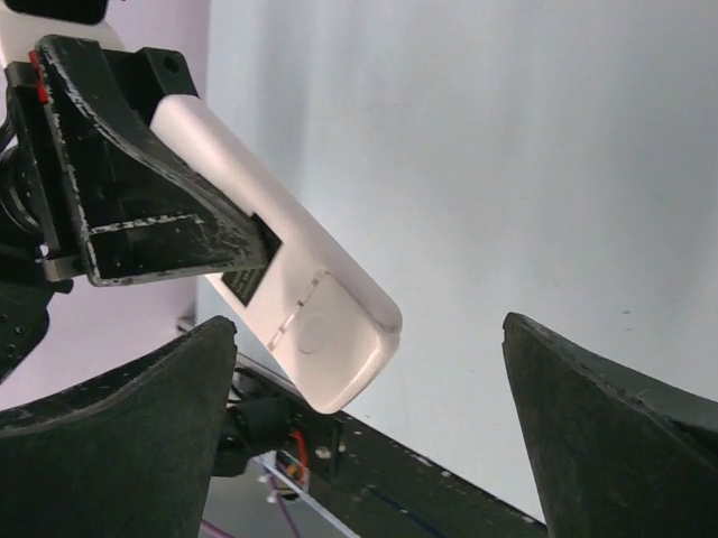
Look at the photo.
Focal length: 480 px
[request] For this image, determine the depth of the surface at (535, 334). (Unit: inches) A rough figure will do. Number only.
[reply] 5
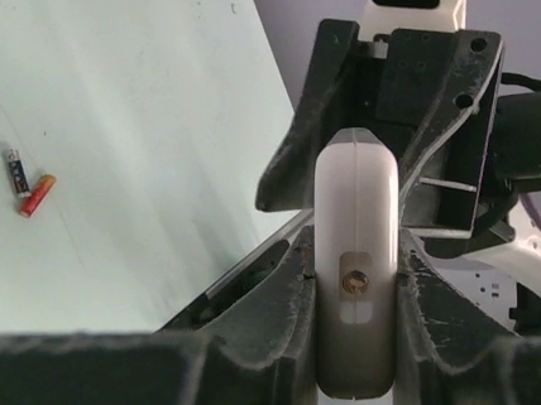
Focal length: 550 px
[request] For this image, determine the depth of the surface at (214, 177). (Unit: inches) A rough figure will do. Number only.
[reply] 28
